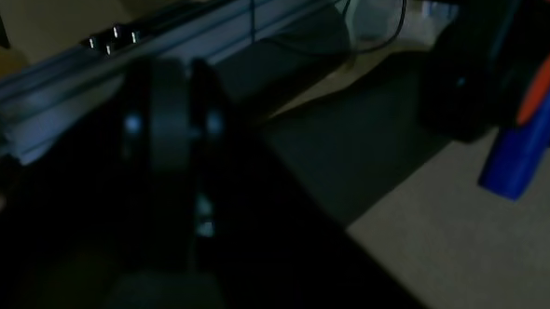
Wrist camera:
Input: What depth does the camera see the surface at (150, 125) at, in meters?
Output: Depth: 0.085 m.
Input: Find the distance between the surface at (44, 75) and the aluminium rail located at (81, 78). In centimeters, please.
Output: About 3.3 cm.
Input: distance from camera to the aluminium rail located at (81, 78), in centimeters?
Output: 43.0 cm, roughly.
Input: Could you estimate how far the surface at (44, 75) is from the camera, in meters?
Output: That's 0.416 m.
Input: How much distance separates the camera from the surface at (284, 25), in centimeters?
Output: I'd estimate 60.2 cm.
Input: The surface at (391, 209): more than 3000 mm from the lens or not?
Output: no
